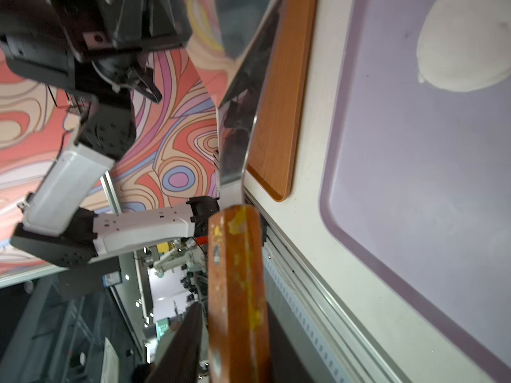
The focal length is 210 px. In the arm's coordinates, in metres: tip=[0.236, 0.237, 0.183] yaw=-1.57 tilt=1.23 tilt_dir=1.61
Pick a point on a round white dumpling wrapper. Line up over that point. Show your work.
Round white dumpling wrapper: at (472, 49)
Spot straight below the gripper: (477, 229)
Offset right in the image ≈ -0.044 m
Offset up in the image ≈ 0.099 m
Image right, in the arm's axes = (cos(yaw), sin(yaw)) = (cos(-1.57), sin(-1.57)) = (0.001, -1.000)
Image up, in the arm's axes = (-sin(yaw), cos(yaw)) = (1.000, 0.001)
Move = offset right × image right + offset up × image up = -0.044 × (0.001, -1.000) + 0.099 × (1.000, 0.001) = (0.099, 0.044) m
Target = tip + move = (0.236, 0.237) + (0.099, 0.044) = (0.335, 0.281) m
Length of the move = √(0.099² + 0.044²) = 0.108 m
Lined up before moving (within 0.02 m)? 0.108 ≥ 0.02, so no
